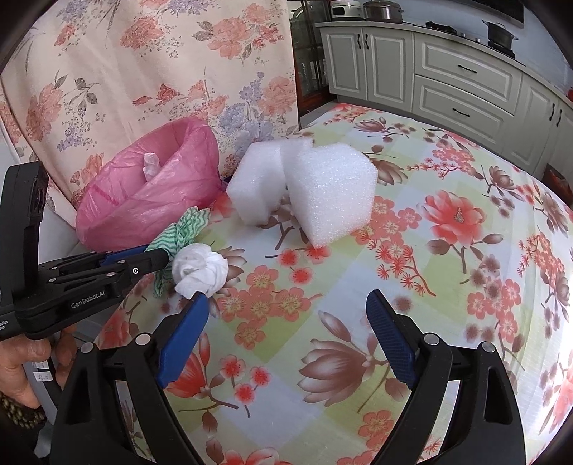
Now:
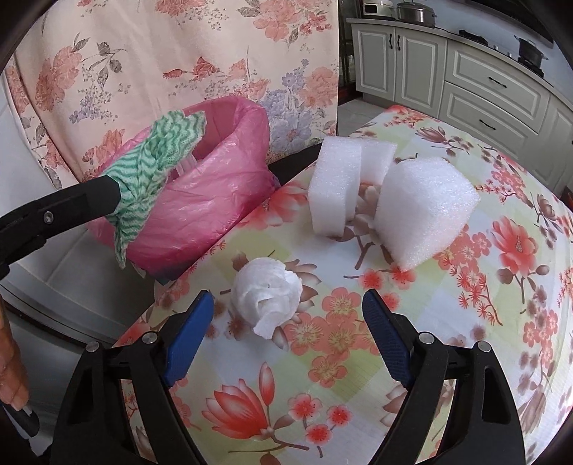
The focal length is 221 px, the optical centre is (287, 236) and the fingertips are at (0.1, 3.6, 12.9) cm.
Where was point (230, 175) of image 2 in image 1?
[178, 185]
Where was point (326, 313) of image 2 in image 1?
[249, 287]
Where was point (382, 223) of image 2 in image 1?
[294, 208]
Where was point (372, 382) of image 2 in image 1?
[287, 346]
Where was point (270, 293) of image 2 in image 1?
[190, 264]
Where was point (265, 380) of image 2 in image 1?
[203, 344]
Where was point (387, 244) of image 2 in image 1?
[302, 226]
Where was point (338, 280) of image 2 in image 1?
[260, 260]
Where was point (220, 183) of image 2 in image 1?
[171, 191]
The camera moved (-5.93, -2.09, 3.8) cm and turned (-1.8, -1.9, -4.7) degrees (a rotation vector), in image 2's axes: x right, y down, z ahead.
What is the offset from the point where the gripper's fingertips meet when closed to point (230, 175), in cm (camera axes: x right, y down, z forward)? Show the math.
In image 1: (178, 185)
Lens distortion: too large to triangulate
Depth ≈ 18.3 cm
Right of the camera ≈ -5.0 cm
Down from the camera ≈ -5.3 cm
Offset = (right, down, depth) - fingertips = (-5.0, -5.3, 18.3) - (0.1, 3.6, 12.9) = (-5.1, -8.9, 5.4) cm
Would closing now pinch that exact spot? no
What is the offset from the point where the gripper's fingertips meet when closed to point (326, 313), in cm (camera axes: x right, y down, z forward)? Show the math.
In image 1: (249, 287)
Lens distortion: small
Without the rotation = (249, 287) rotated by (1.8, 1.9, 4.7) degrees = (253, 277)
Shift in x = 253 - 326 = -73 px
Pixels from centre = 253 - 287 = -34 px
Depth = (focal length · move right - pixels from centre · move ahead) / shift = (221 · (-5.93) - (-34) · 3.8) / (-73) = (-1310.53 - (-129.2)) / (-73) = -1181.33 / (-73) = 16.2 cm
Right of the camera ≈ 2.9 cm
Down from the camera ≈ 6.0 cm
Offset = (right, down, depth) - fingertips = (2.9, 6.0, 16.2) - (0.1, 3.6, 12.9) = (2.8, 2.4, 3.3) cm
Would closing now pinch that exact spot? no
